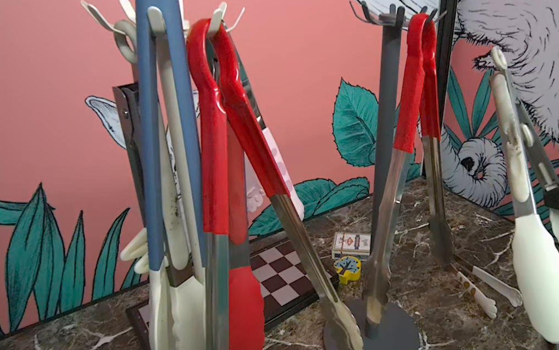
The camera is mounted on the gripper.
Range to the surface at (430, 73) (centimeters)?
33.3 centimeters
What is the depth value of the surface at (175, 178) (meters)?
0.265 meters
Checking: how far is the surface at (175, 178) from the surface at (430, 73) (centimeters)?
23.8 centimeters
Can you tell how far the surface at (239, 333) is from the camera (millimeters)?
298 millimeters
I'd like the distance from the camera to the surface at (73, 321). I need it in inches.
24.8 inches
